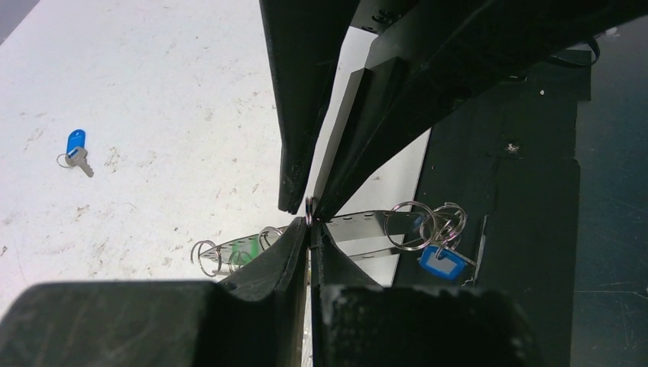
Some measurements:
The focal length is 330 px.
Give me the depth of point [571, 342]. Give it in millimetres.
~241 mm
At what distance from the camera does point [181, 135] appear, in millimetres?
~391 mm
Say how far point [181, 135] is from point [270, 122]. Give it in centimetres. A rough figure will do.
~11 cm
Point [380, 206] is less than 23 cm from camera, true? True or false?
False
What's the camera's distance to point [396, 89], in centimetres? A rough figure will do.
~9 cm
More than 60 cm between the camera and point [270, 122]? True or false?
False
